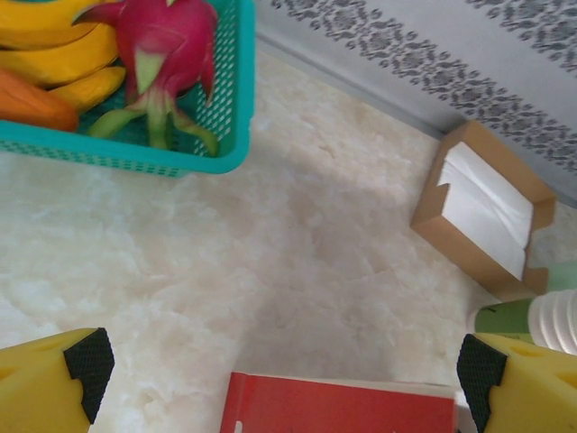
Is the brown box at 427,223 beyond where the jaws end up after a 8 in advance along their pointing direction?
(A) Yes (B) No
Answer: A
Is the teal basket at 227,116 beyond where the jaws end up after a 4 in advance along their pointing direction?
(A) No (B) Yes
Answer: B
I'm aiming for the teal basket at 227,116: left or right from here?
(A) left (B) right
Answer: A
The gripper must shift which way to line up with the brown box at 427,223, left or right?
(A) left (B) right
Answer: B
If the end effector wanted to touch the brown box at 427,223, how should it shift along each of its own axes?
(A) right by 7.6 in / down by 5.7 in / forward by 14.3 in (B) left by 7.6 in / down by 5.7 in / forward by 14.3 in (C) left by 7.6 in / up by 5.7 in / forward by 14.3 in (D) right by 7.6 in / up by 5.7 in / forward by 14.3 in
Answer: A
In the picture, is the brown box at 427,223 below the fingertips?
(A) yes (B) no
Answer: B
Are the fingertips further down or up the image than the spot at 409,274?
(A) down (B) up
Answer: A
